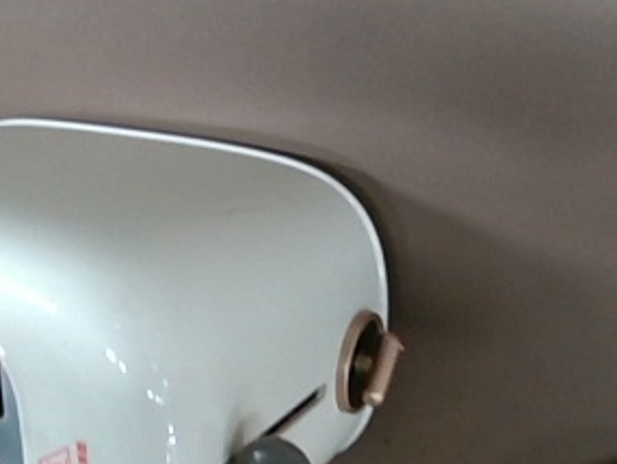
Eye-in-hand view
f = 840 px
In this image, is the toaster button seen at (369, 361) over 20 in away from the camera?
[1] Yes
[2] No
2
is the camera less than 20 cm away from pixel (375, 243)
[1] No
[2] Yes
1
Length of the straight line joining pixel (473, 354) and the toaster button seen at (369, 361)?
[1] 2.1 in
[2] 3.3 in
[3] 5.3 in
1
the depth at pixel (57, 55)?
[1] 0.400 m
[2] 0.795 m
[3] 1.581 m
1
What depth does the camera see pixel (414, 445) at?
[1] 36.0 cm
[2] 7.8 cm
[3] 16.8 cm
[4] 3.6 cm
1
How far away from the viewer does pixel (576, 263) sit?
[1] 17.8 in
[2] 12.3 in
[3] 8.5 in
2
